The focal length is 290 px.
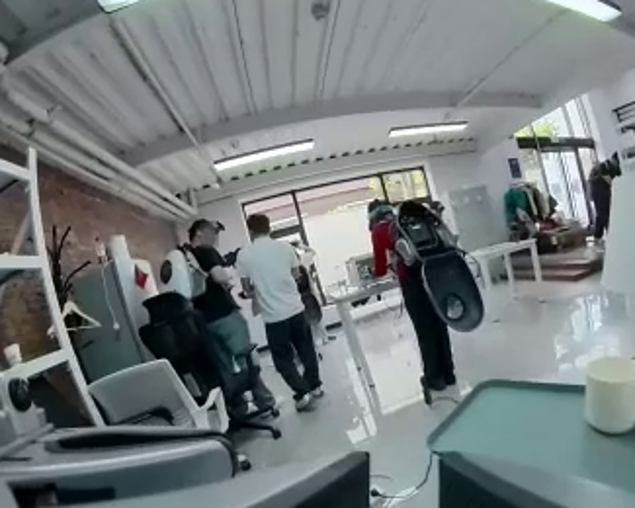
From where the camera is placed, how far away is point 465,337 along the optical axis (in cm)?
257.3

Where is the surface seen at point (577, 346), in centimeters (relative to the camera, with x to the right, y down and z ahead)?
(189.6, 63.7, 155.6)

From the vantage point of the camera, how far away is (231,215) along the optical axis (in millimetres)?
4742

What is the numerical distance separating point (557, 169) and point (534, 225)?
1.183 meters

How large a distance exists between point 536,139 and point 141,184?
598.9 cm

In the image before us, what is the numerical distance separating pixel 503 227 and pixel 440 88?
262.5 centimetres

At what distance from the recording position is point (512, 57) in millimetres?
2609

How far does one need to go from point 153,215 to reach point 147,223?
0.307 m

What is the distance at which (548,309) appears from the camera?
2485mm

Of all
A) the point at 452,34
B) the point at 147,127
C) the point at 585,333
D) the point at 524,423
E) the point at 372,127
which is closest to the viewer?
the point at 524,423

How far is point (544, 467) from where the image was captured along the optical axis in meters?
0.241

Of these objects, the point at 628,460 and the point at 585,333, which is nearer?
the point at 628,460

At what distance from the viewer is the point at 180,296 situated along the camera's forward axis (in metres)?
1.815

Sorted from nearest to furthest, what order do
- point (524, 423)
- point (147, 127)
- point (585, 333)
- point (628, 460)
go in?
point (628, 460) → point (524, 423) → point (585, 333) → point (147, 127)

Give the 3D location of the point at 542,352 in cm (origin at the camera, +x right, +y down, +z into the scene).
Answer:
(167.3, 71.1, 171.0)

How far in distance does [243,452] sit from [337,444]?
694 mm

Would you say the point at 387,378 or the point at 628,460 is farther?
the point at 387,378

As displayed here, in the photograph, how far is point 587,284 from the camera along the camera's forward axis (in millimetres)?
2708

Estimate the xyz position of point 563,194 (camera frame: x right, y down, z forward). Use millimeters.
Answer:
(4303, -1282, 4171)

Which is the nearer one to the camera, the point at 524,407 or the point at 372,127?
the point at 524,407

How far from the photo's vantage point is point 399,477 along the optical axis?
1.083 m

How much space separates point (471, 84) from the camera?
330.1cm

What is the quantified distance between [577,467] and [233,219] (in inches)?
191.76
